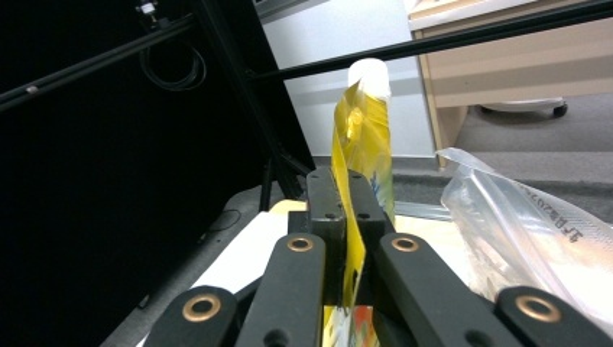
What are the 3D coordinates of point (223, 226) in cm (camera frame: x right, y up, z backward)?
(-46.5, -30.1, -177.9)

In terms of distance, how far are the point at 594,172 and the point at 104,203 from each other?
1.86 meters

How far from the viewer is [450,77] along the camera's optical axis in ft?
4.13

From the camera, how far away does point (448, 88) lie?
4.225ft

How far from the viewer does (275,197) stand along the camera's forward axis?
6.035 feet

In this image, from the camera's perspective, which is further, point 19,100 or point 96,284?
point 96,284

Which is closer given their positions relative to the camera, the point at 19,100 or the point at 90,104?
the point at 19,100

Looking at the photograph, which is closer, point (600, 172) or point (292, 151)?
point (600, 172)

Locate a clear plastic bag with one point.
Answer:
[521, 232]

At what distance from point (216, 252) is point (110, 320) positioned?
51.6 cm

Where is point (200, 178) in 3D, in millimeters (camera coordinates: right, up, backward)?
(-508, -26, -1518)

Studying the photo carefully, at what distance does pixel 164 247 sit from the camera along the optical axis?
1435 mm

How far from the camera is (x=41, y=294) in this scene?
3.514 feet

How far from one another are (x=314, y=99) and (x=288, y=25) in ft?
1.23

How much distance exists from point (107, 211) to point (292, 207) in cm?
92.1

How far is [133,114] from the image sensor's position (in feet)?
4.01

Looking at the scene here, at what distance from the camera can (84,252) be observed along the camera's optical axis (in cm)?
116.2

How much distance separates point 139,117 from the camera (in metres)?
1.24
